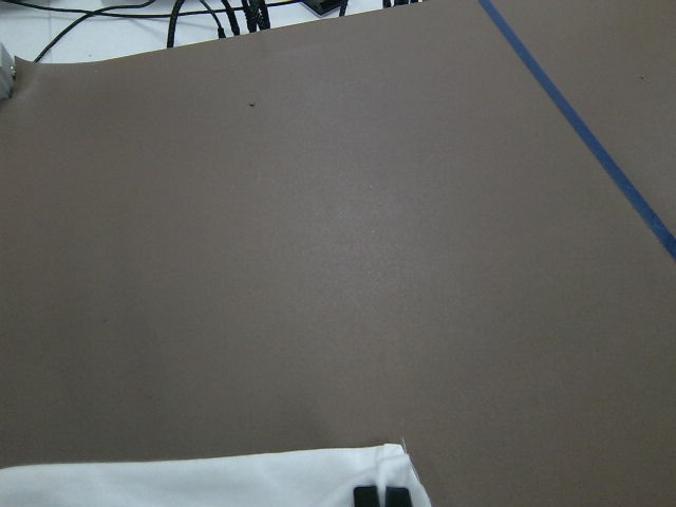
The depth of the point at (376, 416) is 23.7 centimeters.
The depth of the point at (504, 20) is 40.2 centimeters.
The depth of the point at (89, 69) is 36.0 centimeters.
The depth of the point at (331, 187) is 30.9 centimeters.
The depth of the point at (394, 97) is 35.2 centimeters.
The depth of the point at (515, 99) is 35.3 centimeters.
